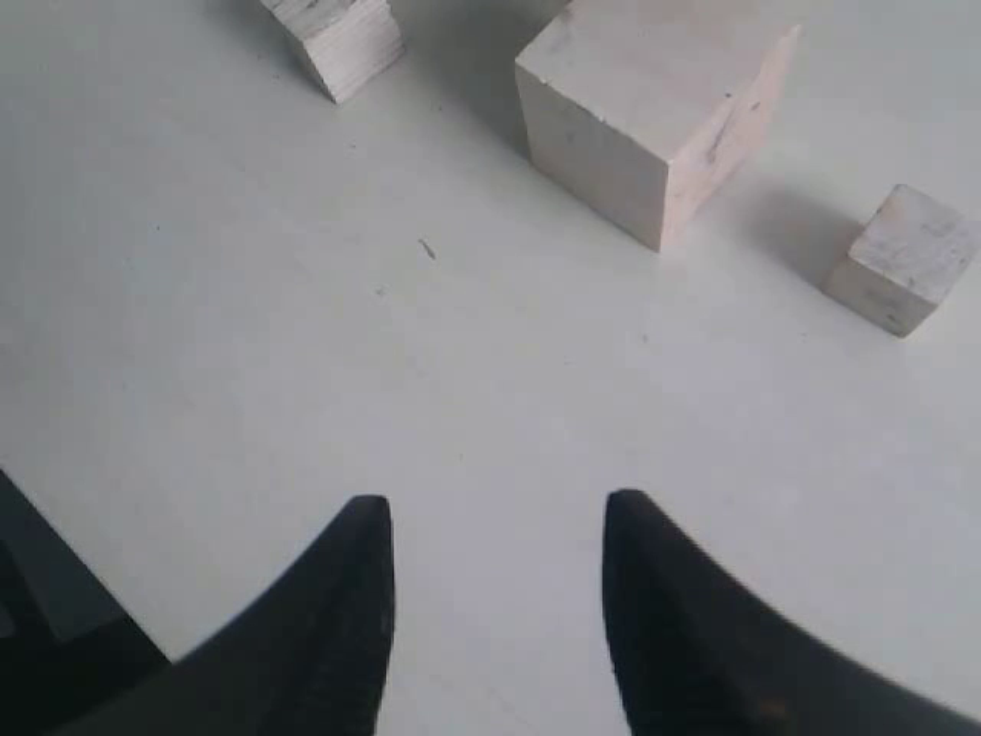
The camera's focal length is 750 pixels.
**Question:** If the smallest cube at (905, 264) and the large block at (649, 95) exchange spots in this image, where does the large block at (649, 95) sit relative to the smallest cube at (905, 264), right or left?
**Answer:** Right.

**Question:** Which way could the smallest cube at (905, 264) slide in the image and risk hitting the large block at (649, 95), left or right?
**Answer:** Left.

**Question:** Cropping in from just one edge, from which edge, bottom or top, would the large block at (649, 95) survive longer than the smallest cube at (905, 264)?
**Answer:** Bottom.

